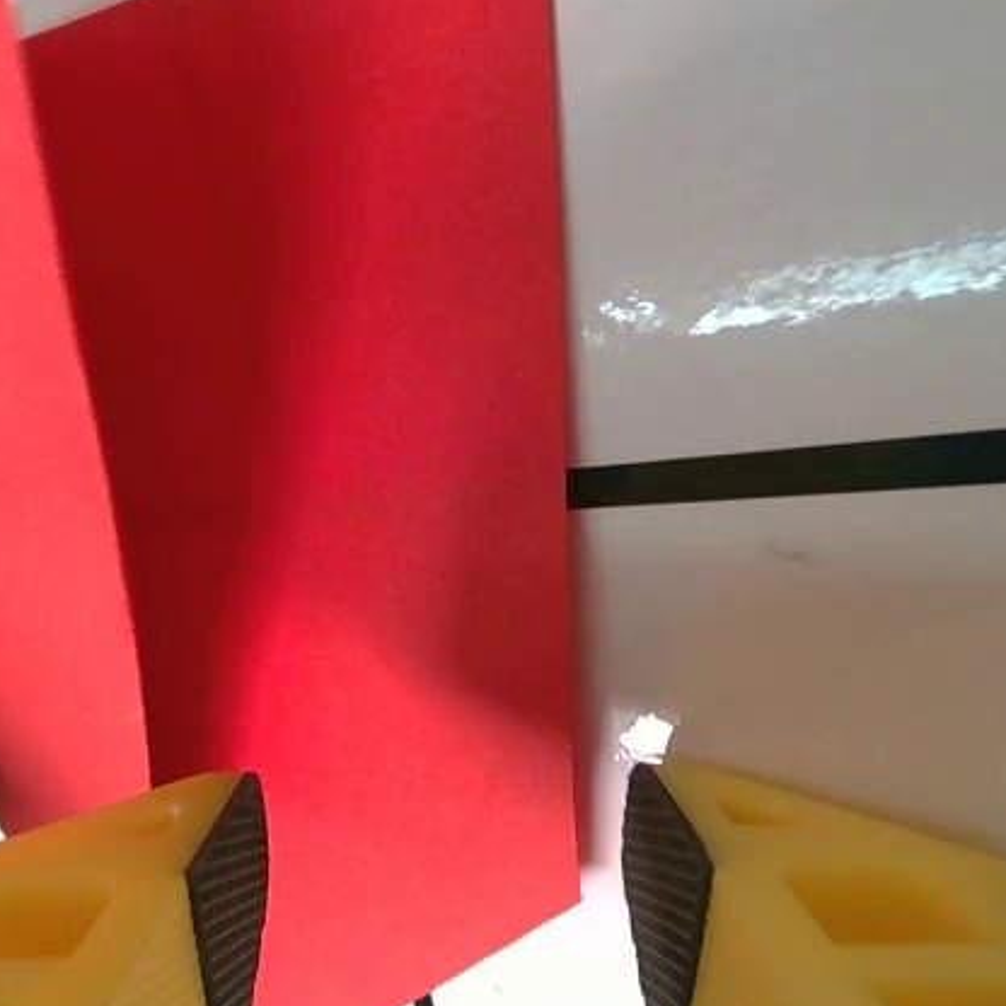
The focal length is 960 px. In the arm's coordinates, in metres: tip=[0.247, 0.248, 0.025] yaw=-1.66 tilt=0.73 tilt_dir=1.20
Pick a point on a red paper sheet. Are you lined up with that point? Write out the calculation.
Red paper sheet: pixel (305, 153)
Spot straight below the gripper: (523, 758)
Error right in the image ≈ -0.027 m
Error up in the image ≈ 0.063 m
Image right, in the arm's axes = (cos(yaw), sin(yaw)) = (cos(-1.66), sin(-1.66)) = (-0.089, -0.996)
Image up, in the arm's axes = (-sin(yaw), cos(yaw)) = (0.996, -0.089)
Move = error right · image right + error up · image up = -0.027 · (-0.089, -0.996) + 0.063 · (0.996, -0.089) = (0.065, 0.021) m
Goal = tip + move = (0.247, 0.248) + (0.065, 0.021) = (0.312, 0.269) m
Length of the move = √(0.065² + 0.021²) = 0.068 m
Lined up (within 0.02 m)? 0.068 ≥ 0.02, so no
